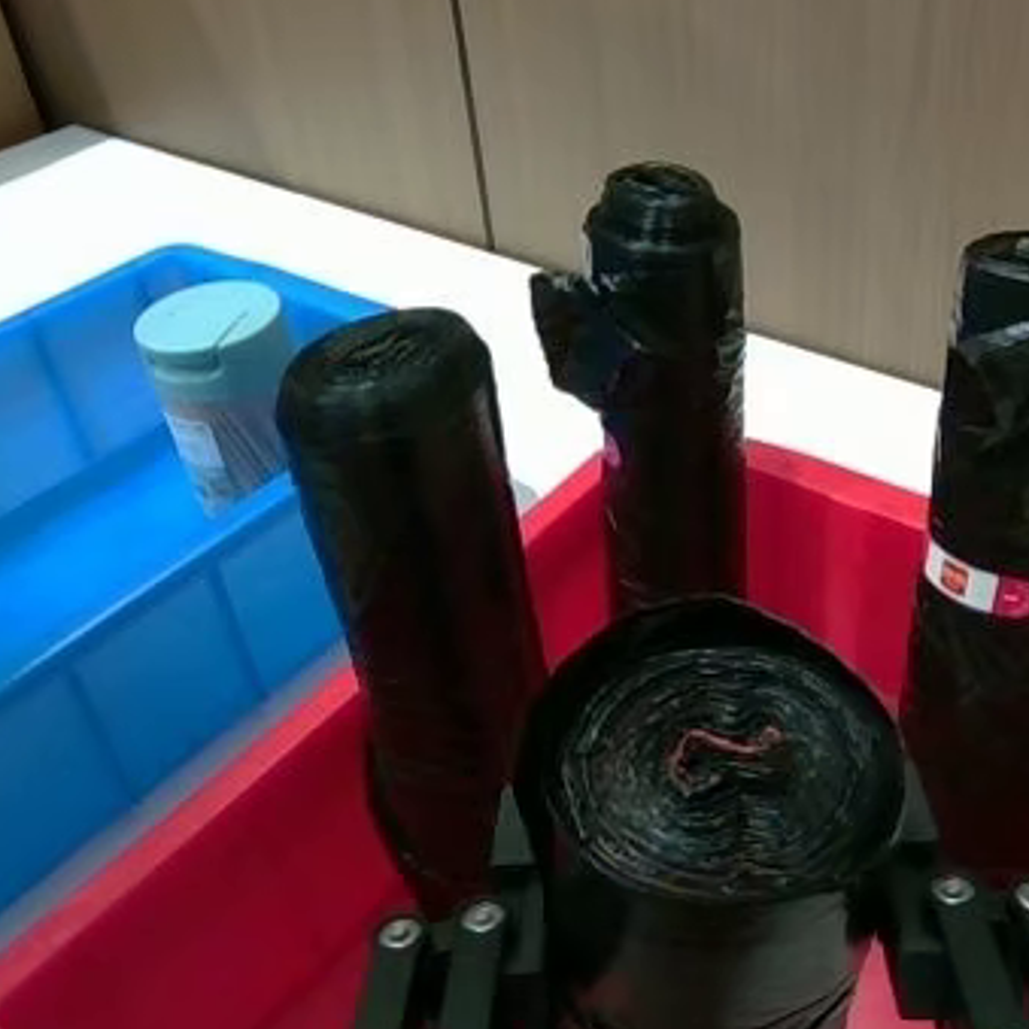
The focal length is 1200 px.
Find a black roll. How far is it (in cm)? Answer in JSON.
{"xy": [390, 414], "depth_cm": 21.7}
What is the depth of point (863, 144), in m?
0.472
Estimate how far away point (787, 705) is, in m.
0.146
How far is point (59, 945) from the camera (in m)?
0.232
